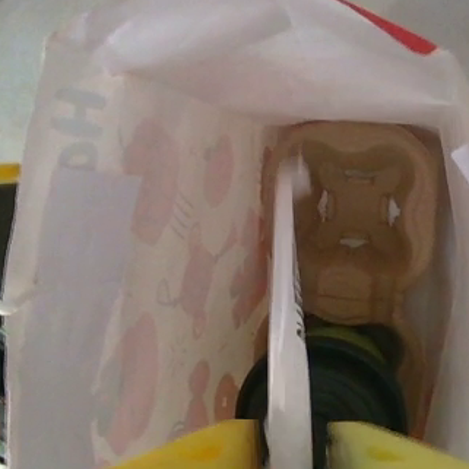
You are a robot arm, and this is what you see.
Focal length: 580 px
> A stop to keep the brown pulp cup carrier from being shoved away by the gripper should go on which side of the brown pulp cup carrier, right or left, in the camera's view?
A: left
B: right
B
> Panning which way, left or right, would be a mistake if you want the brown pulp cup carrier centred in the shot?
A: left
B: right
A
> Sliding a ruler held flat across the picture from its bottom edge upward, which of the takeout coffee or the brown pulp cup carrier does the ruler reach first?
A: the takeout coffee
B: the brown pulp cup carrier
A
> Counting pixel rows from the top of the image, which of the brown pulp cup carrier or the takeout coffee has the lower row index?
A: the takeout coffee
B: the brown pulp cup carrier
B
